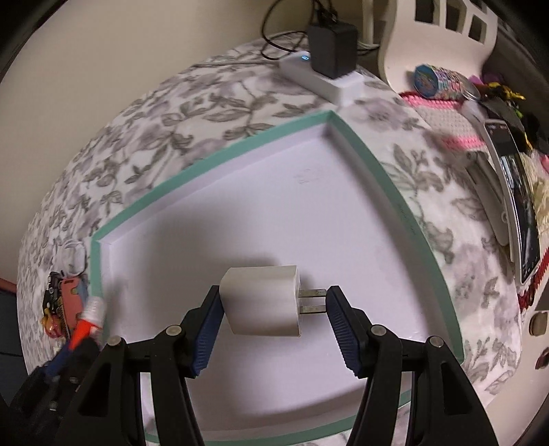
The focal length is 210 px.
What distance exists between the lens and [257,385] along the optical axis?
0.425 ft

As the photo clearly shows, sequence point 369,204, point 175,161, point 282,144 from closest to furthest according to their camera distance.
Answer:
1. point 369,204
2. point 282,144
3. point 175,161

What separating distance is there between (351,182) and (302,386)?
0.165 metres

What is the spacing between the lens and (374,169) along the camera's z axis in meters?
0.143

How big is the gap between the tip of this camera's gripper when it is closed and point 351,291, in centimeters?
5.5

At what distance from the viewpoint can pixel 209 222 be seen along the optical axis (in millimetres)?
179

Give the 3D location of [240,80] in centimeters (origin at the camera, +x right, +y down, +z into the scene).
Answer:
(-4.9, -23.1, 24.8)

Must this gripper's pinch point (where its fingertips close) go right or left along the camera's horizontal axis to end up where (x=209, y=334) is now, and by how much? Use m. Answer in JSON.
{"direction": "left", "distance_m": 0.030}

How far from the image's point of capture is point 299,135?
0.176 meters

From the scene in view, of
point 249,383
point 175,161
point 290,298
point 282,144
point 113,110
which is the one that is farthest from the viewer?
point 113,110

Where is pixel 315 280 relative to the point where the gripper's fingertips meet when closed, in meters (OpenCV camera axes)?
(0.029, -0.005, 0.017)

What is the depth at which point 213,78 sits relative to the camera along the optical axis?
26.8cm

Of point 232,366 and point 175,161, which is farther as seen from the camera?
point 175,161

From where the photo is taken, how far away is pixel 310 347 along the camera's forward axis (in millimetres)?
132

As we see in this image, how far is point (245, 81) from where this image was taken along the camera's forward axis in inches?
9.59

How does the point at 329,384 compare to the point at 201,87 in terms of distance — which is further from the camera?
the point at 201,87

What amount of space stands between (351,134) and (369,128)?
2.09 inches

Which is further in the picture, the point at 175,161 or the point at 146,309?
the point at 175,161

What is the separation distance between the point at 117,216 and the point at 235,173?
0.430 feet

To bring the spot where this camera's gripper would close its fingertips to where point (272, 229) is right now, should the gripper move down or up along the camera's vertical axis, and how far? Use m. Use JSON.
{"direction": "up", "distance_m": 0.042}

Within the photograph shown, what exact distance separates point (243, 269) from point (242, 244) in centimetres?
4.7

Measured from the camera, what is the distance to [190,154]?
0.705ft

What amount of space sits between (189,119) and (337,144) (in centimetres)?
19.6

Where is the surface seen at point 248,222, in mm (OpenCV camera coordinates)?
(-21, -11, 171)

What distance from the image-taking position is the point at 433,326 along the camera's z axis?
11.4cm

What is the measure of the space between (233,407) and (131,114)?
490 millimetres

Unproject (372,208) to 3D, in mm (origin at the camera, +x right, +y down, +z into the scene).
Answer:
(78, -22, 154)
